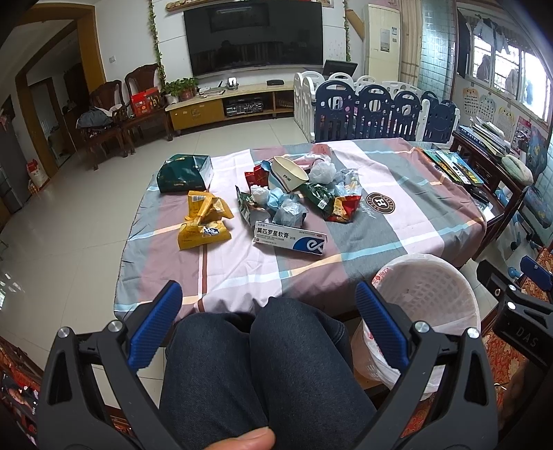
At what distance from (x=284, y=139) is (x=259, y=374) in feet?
6.429

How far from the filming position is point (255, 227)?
40.4 cm

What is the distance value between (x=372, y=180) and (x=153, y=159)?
6.870 feet

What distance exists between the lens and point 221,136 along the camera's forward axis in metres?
2.089

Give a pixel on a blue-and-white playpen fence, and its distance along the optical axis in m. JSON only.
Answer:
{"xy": [373, 111], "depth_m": 1.497}

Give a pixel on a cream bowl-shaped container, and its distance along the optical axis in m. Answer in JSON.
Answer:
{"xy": [289, 174], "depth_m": 0.471}

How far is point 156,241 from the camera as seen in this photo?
17.86 inches

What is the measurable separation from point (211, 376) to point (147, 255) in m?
0.325

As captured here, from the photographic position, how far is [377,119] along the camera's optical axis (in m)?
1.551

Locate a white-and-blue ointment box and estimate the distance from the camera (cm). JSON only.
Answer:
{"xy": [290, 238], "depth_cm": 39.0}

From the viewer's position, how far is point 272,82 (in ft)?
7.187

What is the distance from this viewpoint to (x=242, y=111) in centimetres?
219.8

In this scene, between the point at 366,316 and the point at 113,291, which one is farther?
the point at 113,291

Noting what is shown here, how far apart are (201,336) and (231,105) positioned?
241.7 centimetres

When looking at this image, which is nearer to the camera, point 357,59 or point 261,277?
point 261,277

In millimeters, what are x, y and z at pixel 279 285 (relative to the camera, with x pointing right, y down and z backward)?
(20, 109, -359)

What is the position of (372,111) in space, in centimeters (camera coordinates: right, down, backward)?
(90.4, -95.8, -149.9)

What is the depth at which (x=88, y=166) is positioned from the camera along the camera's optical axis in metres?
2.170

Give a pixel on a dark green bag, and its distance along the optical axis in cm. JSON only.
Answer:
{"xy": [185, 172], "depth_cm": 55.2}

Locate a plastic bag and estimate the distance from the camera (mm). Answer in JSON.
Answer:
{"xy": [425, 301], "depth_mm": 392}

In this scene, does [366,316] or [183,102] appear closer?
[366,316]

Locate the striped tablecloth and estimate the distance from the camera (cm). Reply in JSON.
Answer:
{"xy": [408, 222], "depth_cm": 43.7}

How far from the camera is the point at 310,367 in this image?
0.663 feet
